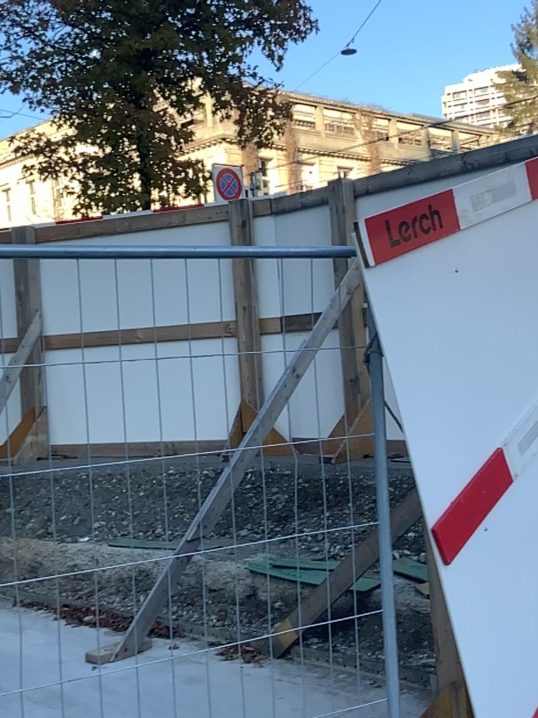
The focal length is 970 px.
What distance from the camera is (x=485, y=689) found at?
3398 mm

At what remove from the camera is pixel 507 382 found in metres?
3.64

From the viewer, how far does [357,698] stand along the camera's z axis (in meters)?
4.63

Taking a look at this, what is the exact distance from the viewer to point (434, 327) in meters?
3.29

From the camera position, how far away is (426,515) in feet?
10.4

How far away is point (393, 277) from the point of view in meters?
3.13
